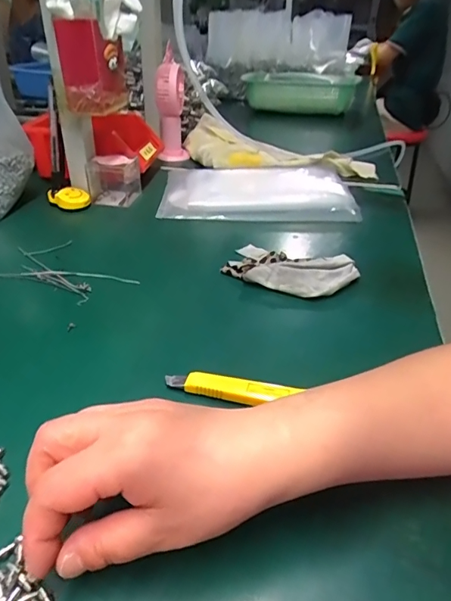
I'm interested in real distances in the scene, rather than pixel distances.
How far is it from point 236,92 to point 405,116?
1.381 metres

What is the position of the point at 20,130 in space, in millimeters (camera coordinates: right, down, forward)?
(-253, -209, 558)

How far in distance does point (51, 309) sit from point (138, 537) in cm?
45.4

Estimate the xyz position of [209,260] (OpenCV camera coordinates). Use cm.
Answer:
(-1.9, -5.0, 56.5)

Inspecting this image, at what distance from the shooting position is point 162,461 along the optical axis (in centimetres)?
20.3

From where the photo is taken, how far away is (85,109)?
0.551 m

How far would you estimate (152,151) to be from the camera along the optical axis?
0.727m

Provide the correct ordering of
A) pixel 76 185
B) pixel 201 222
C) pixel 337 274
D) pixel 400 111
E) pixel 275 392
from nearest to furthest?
pixel 275 392
pixel 337 274
pixel 201 222
pixel 76 185
pixel 400 111

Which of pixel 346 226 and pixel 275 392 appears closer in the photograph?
pixel 275 392

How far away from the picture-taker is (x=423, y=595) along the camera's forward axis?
0.223m

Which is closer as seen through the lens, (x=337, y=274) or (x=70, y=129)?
(x=337, y=274)

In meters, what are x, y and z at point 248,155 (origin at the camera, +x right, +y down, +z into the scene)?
(0.036, -0.228, 0.713)

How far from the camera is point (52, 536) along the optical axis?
206mm

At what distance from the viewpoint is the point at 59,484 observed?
200mm

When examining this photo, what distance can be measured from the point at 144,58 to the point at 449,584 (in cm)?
87.2

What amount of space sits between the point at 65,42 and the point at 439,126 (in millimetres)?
2357

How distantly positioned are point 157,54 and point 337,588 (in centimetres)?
84.8

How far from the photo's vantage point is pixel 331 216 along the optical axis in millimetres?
593

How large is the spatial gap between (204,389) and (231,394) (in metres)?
0.020

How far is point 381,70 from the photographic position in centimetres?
228.2

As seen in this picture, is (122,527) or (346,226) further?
(346,226)

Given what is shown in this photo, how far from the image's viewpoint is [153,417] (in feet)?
0.716

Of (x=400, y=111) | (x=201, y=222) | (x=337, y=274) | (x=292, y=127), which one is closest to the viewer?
(x=337, y=274)
